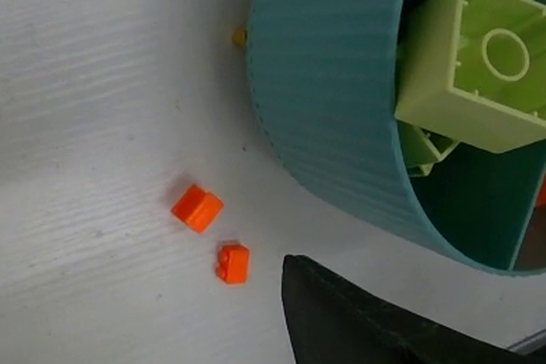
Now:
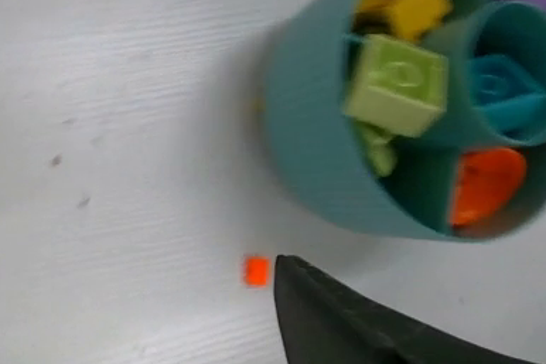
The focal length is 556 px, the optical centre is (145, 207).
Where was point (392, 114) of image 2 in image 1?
[473, 127]
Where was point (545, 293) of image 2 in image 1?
out of view
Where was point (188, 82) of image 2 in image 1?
[136, 7]
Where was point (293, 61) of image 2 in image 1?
out of view
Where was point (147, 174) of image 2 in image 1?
[80, 153]
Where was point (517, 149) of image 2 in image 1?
out of view
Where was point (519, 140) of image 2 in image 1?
out of view
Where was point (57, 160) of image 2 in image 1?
out of view
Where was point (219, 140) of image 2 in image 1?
[184, 92]
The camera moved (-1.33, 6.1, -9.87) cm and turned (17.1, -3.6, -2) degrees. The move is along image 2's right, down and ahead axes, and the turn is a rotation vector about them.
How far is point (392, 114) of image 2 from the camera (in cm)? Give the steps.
In image 1: (473, 127)
Lens distortion: small
With the camera's turn undone = (473, 127) rotated by (-17.1, 3.6, 2) degrees = (524, 307)
Shift in y = 307 − 114 = 193 px
Pixels from centre = 307 − 207 = 100 px
Depth = (focal length × move down − pixels from centre × move ahead) / shift = (556 × 6.1 − 100 × (-9.87)) / 193 = (3391.6 − (-987)) / 193 = 4378.6 / 193 = 22.7 cm
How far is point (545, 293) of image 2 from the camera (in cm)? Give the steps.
In image 1: out of view, so can't triangulate
Depth ≈ 39.6 cm
